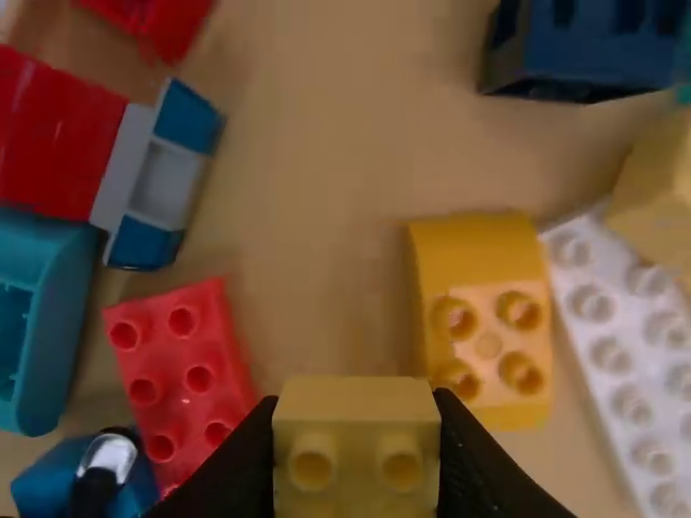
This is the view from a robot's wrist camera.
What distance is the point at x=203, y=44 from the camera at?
11.6 cm
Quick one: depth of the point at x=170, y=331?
11.3 cm
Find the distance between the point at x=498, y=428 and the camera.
11.3 cm
